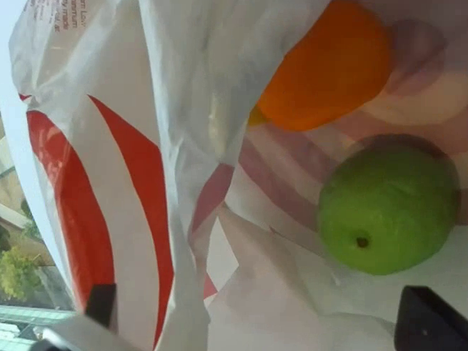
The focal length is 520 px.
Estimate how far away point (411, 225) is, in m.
0.279
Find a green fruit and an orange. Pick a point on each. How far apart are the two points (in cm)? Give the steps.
Green fruit: pixel (388, 195), depth ≈ 28.4 cm
Orange: pixel (331, 75), depth ≈ 28.3 cm
Offset in the image plane ≈ 7.2 cm
Depth offset = 28.4 − 28.3 = 0.1 cm
Straight-line distance = √(offset in the image plane² + depth offset²) = √(7.2² + 0.1²) = 7.2 cm
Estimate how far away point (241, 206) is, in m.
0.414
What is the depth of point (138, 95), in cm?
26.1
